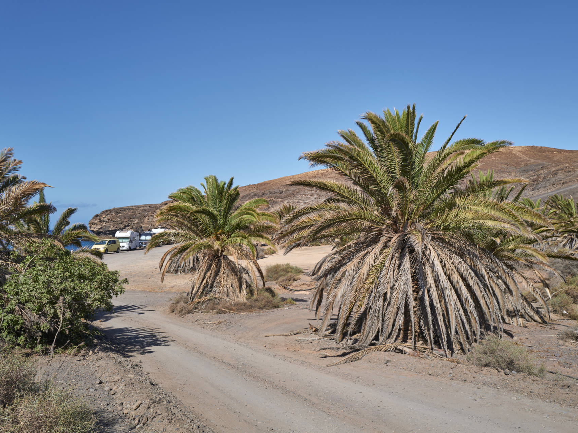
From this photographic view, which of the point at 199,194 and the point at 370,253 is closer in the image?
the point at 370,253

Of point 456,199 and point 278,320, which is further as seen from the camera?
point 278,320

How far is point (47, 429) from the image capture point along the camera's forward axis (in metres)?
4.11

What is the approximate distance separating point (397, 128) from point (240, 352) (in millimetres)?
6552

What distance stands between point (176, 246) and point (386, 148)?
932cm

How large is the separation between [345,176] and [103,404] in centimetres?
645

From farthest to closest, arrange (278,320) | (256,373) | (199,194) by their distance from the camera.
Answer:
(199,194) > (278,320) > (256,373)

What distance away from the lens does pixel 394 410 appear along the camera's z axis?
584cm

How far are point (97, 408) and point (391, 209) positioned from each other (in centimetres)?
679

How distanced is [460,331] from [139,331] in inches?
337

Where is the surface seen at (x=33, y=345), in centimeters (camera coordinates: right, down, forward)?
(-504, 256, 799)

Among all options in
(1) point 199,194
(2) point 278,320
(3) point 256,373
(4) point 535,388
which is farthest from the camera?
(1) point 199,194

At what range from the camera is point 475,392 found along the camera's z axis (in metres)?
6.41

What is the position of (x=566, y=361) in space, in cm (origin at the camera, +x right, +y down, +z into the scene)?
(576, 301, 804)

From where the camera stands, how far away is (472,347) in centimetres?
825

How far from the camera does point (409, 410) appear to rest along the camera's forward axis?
581 cm

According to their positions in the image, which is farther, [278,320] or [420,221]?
[278,320]

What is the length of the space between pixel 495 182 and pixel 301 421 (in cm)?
624

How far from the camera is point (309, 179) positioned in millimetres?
9403

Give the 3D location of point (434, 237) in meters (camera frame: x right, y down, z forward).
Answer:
(3.44, 0.49, 9.24)

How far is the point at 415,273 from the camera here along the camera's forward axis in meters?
8.93

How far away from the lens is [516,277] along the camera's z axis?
38.3ft

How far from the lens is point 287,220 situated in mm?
9365
